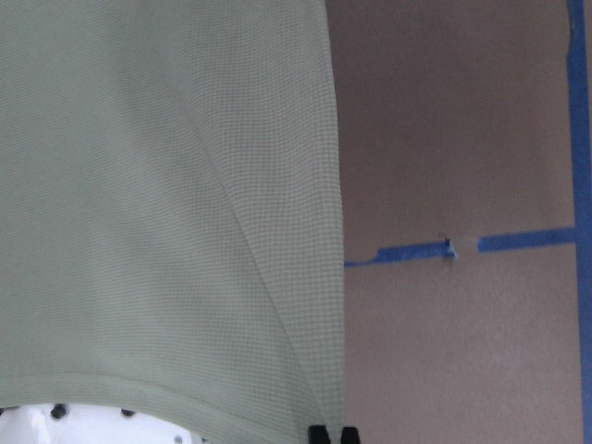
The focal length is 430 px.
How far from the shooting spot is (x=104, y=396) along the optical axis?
0.266m

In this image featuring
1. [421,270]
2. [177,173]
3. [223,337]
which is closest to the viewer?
[223,337]

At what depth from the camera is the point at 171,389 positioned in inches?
9.48

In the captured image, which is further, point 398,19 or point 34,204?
point 34,204

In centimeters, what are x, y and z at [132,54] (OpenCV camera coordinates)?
(-10.1, -10.2, 26.1)

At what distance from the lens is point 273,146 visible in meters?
0.215

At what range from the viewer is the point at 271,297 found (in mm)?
194

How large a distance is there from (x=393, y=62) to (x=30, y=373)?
12.14 inches

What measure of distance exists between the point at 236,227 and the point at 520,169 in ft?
0.545

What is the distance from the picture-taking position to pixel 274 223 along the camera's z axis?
20.1cm

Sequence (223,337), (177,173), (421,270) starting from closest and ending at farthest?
(223,337)
(177,173)
(421,270)

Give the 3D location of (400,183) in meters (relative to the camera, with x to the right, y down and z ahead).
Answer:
(0.063, -0.022, 0.260)

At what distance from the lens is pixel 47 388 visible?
28.4 centimetres

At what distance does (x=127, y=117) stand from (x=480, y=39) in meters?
0.209

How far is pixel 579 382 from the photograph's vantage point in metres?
0.264

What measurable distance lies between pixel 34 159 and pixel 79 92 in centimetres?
5.6

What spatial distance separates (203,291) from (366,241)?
0.349ft

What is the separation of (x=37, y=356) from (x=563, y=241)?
340mm

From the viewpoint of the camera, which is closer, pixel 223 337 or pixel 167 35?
pixel 223 337

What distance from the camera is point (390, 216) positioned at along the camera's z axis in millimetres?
264

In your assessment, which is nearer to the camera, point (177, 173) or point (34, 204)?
point (177, 173)

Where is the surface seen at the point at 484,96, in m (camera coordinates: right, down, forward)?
(0.106, -0.071, 0.243)

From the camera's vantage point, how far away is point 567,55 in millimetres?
232
